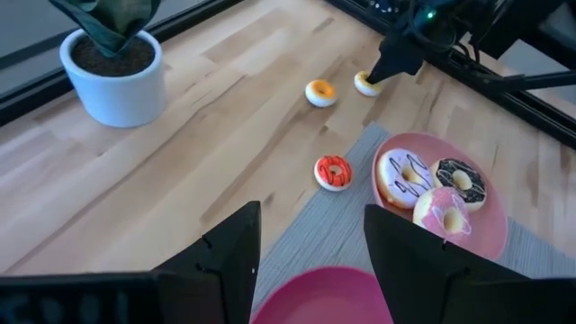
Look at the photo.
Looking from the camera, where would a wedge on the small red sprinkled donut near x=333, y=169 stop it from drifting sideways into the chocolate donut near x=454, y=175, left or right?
right
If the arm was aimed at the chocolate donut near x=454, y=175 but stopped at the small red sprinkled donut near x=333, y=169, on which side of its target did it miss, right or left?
left
